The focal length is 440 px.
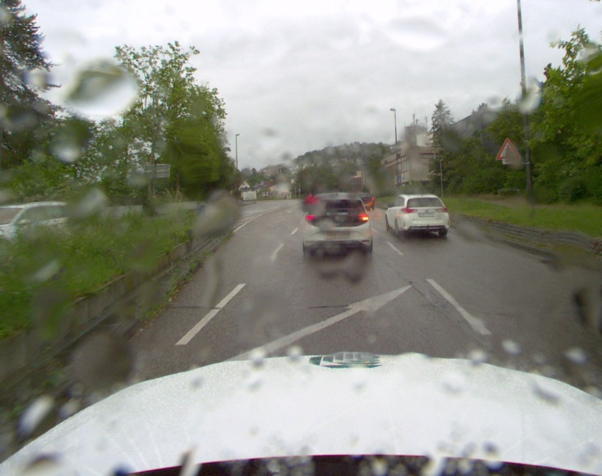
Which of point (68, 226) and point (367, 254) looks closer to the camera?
point (68, 226)

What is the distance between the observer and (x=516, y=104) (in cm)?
3772

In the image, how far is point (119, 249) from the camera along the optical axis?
7611 mm

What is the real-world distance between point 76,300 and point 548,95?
12.1 m

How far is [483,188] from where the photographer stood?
40.9m

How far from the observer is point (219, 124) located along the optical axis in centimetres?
5579

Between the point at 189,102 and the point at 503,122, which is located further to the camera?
the point at 189,102

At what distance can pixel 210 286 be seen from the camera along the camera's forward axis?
7481mm

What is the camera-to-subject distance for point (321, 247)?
10.3 m

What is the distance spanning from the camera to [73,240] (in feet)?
25.7

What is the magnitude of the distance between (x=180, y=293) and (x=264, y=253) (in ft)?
15.2

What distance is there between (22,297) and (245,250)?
25.6 ft

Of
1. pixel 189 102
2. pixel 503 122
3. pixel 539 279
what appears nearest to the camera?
pixel 539 279

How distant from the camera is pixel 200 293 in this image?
7.02 meters

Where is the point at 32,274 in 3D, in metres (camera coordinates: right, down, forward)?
(-2.47, 0.31, 4.34)

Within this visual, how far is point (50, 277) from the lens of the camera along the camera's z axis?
4612 mm

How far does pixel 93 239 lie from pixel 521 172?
3851cm

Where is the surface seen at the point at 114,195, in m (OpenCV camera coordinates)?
(-12.99, -3.11, 31.87)

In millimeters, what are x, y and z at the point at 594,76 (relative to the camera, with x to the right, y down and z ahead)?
(9092, -4902, 12257)

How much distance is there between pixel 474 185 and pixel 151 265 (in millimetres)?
39438

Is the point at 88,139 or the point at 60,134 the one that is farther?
the point at 88,139

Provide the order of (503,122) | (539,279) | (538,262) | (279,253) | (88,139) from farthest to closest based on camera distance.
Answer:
(88,139) → (503,122) → (279,253) → (538,262) → (539,279)

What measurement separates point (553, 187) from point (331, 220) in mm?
26796
